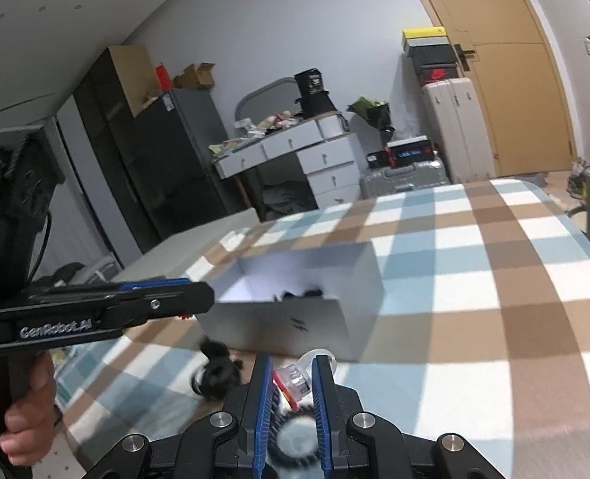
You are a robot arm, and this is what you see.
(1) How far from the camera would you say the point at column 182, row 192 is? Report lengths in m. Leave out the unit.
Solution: 2.20
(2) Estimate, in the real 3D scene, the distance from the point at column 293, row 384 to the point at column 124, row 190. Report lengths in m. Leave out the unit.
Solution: 2.99
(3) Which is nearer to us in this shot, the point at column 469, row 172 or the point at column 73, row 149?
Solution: point at column 469, row 172
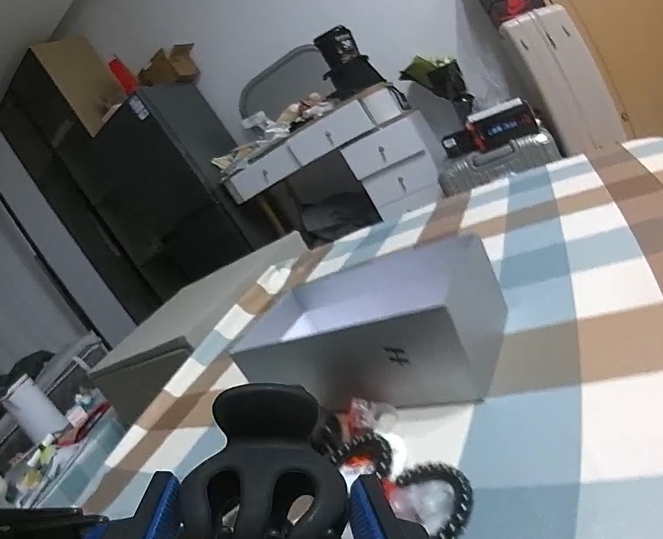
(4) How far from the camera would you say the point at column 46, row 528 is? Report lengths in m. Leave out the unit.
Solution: 0.17
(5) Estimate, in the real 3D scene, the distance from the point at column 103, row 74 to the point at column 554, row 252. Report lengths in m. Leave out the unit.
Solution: 2.99
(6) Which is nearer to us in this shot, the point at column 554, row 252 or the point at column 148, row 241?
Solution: point at column 554, row 252
